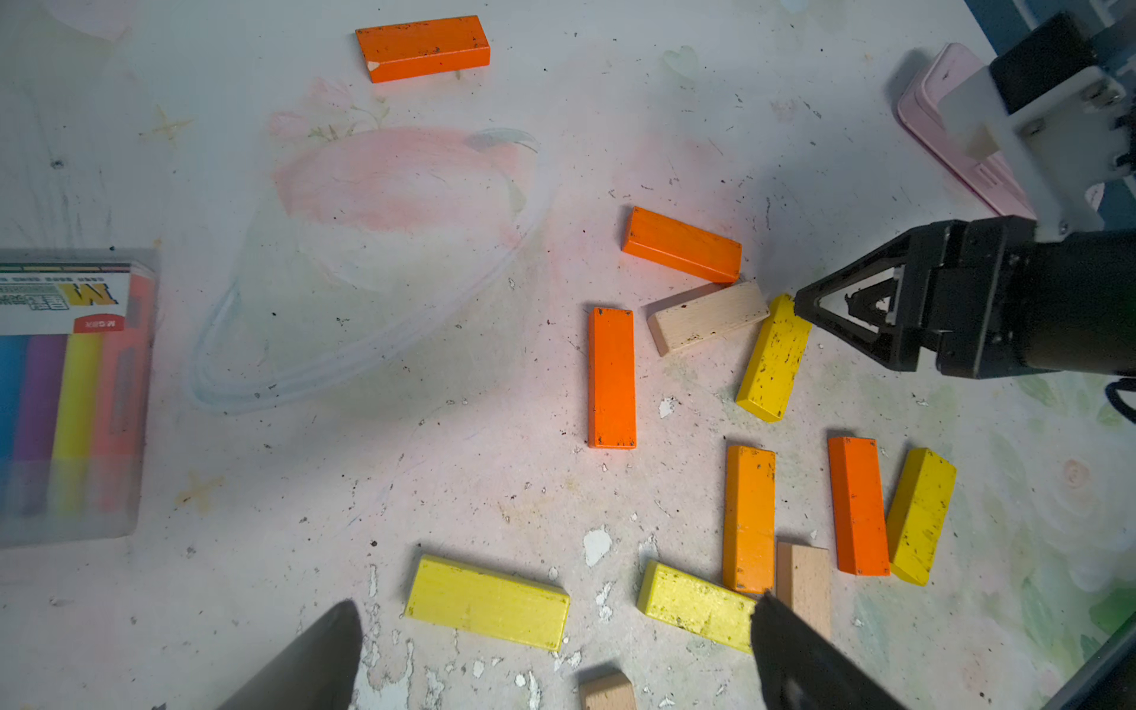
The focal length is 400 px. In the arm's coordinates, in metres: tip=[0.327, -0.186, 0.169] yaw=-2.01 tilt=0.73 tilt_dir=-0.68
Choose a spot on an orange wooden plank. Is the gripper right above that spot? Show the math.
Orange wooden plank: pixel (609, 323)
Spot straight below the gripper: (503, 526)
Offset right in the image ~ 0.066 m
Offset up in the image ~ 0.121 m
Image right, in the arm's axes = (cos(yaw), sin(yaw)) = (cos(-2.01), sin(-2.01)) = (-0.425, -0.905)
Image up, in the arm's axes = (-sin(yaw), cos(yaw)) = (0.905, -0.425)
Move = offset right * image right + offset up * image up = 0.066 * (-0.425, -0.905) + 0.121 * (0.905, -0.425) = (0.081, -0.111) m
Target = tip + move = (0.327, -0.186) + (0.081, -0.111) = (0.408, -0.297) m
Length of the move = sqrt(0.081**2 + (-0.111)**2) = 0.137 m
Lined up (within 0.02 m)? 0.137 >= 0.02, so no
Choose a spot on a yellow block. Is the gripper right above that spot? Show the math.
Yellow block: pixel (467, 597)
Spot straight below the gripper: (503, 526)
Offset right in the image ~ -0.020 m
Offset up in the image ~ -0.034 m
Image right, in the arm's axes = (cos(yaw), sin(yaw)) = (cos(-2.01), sin(-2.01)) = (-0.425, -0.905)
Image up, in the arm's axes = (-sin(yaw), cos(yaw)) = (0.905, -0.425)
Move = offset right * image right + offset up * image up = -0.020 * (-0.425, -0.905) + (-0.034) * (0.905, -0.425) = (-0.022, 0.033) m
Target = tip + move = (0.327, -0.186) + (-0.022, 0.033) = (0.305, -0.153) m
Length of the move = sqrt((-0.022)**2 + 0.033**2) = 0.040 m
Lined up (within 0.02 m)? 0.040 >= 0.02, so no
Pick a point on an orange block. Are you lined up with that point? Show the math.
Orange block: pixel (668, 242)
Spot straight below the gripper: (503, 526)
Offset right in the image ~ 0.110 m
Offset up in the image ~ 0.181 m
Image right, in the arm's axes = (cos(yaw), sin(yaw)) = (cos(-2.01), sin(-2.01)) = (-0.425, -0.905)
Image up, in the arm's axes = (-sin(yaw), cos(yaw)) = (0.905, -0.425)
Move = offset right * image right + offset up * image up = 0.110 * (-0.425, -0.905) + 0.181 * (0.905, -0.425) = (0.117, -0.176) m
Target = tip + move = (0.327, -0.186) + (0.117, -0.176) = (0.444, -0.362) m
Length of the move = sqrt(0.117**2 + (-0.176)**2) = 0.211 m
Lined up (within 0.02 m)? 0.211 >= 0.02, so no
